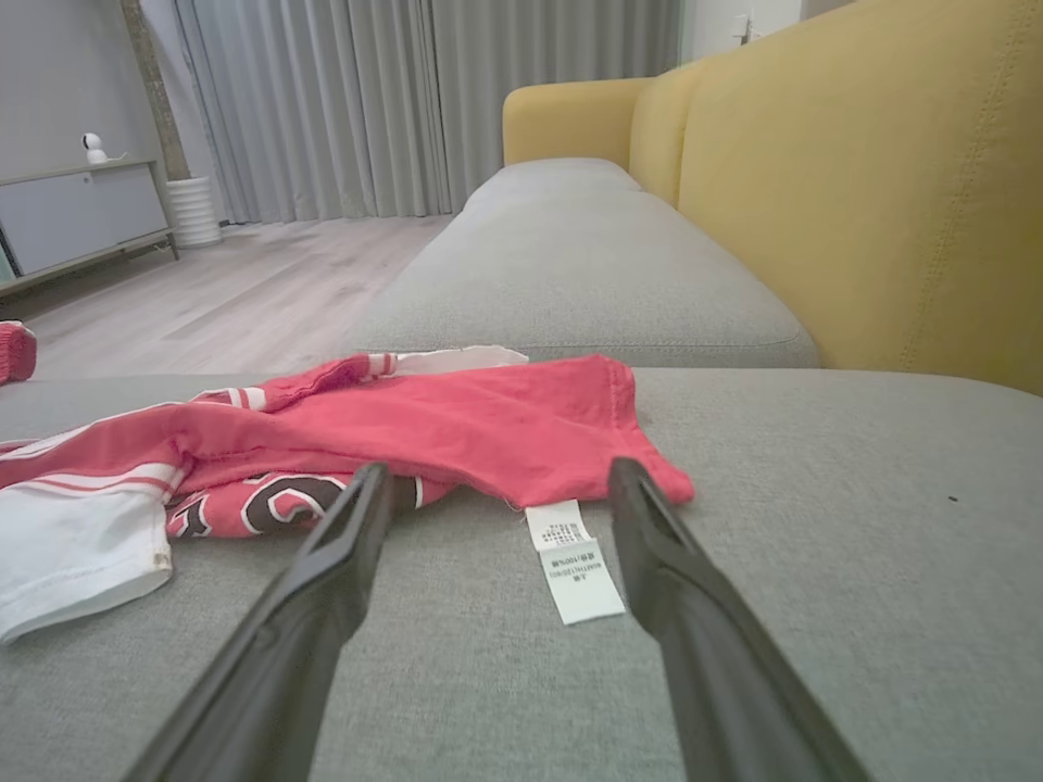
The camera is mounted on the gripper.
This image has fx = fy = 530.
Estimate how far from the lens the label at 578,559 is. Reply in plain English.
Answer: Estimated at 22.4 centimetres.
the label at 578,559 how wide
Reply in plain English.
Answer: Around 2.7 centimetres, I'd say.
